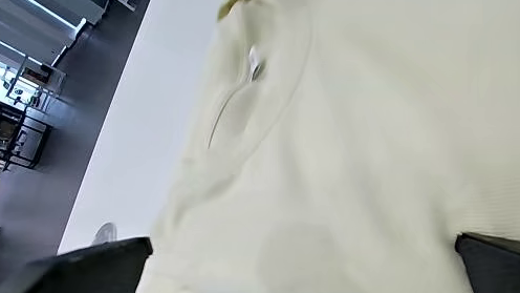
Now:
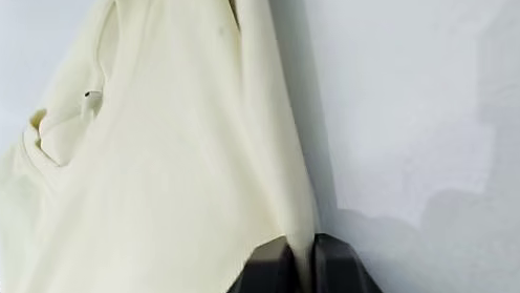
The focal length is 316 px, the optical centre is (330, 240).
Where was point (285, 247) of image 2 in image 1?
moved
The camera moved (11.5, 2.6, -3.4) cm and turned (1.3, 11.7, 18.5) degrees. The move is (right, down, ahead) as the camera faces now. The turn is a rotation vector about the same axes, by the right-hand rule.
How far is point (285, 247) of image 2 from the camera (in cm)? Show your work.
In image 1: it moved, so can't triangulate
Depth by eye ≈ 8.3 cm
